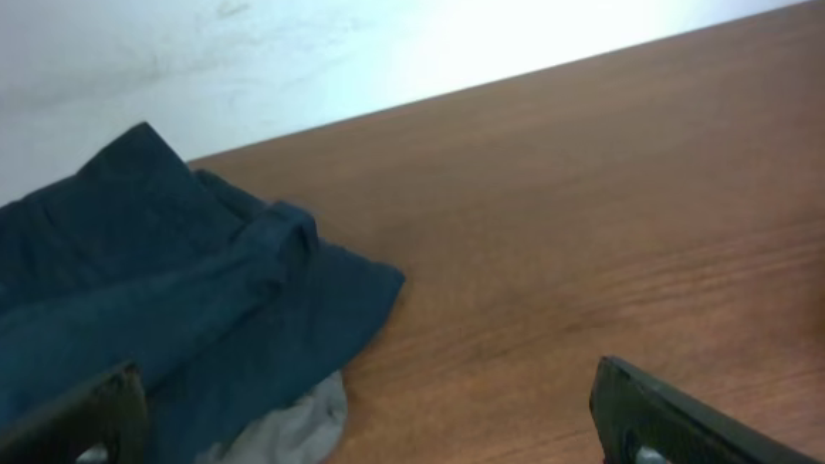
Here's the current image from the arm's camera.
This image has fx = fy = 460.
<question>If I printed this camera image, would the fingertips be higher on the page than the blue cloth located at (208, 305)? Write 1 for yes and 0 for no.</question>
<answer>0</answer>
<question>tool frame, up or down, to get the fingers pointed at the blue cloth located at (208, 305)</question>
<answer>down</answer>
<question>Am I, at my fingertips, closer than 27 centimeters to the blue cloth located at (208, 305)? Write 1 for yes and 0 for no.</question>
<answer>1</answer>
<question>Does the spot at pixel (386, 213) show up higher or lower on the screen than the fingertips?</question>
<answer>higher</answer>
